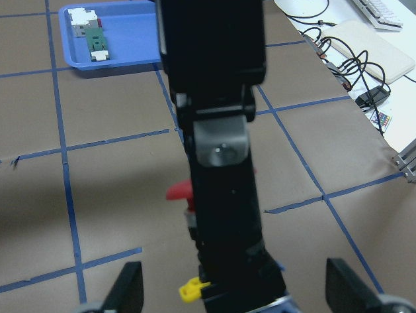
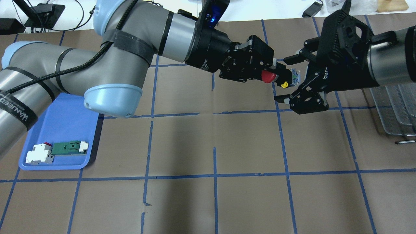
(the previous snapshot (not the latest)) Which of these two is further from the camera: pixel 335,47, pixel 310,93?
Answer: pixel 335,47
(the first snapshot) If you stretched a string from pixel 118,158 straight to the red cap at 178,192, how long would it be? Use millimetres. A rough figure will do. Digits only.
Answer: 363
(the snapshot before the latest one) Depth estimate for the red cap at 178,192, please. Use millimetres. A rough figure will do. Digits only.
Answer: 291
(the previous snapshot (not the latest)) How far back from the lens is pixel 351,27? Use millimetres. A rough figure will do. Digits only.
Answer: 1096
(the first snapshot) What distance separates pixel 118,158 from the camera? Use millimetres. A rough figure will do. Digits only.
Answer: 620
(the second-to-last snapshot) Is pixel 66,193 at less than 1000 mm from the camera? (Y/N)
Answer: Y.
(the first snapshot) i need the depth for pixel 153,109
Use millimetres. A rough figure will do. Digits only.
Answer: 703
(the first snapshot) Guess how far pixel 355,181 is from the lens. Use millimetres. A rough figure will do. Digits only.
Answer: 657
